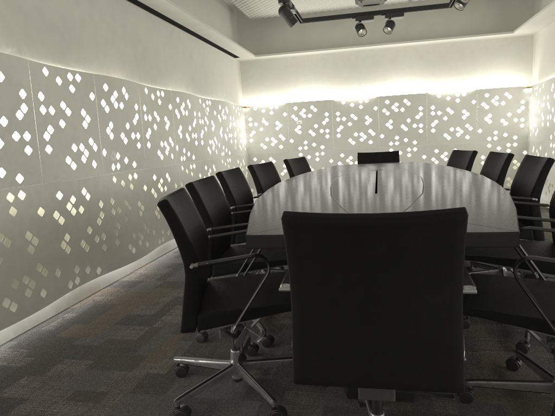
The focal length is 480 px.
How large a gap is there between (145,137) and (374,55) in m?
3.67

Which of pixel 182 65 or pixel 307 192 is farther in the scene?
pixel 182 65

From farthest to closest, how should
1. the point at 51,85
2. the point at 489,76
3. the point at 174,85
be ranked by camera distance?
1. the point at 489,76
2. the point at 174,85
3. the point at 51,85

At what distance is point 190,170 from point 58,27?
6.59 feet

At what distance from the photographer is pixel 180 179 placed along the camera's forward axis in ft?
14.4

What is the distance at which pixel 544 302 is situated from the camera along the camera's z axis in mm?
1472

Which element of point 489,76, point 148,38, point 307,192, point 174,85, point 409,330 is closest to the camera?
point 409,330

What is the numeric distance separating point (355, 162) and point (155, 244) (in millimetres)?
3424

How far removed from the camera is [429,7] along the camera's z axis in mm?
4508

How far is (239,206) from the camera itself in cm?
284

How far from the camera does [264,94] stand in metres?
6.60

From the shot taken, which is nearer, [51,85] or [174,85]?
[51,85]

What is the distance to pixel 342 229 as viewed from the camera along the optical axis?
1.08m

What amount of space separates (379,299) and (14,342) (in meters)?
2.03

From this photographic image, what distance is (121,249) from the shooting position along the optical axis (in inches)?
132

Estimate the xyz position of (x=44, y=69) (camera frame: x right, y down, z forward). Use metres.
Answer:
(-1.32, -0.78, 2.72)

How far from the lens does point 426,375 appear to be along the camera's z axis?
1142mm

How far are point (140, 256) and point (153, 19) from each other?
2.01 meters

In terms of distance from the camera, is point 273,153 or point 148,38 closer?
point 148,38

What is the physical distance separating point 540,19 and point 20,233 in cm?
523

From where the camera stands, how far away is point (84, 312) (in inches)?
109

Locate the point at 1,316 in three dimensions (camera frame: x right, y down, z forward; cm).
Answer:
(-130, 51, 227)

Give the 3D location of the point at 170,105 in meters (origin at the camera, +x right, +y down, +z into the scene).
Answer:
(-0.97, -0.93, 4.37)
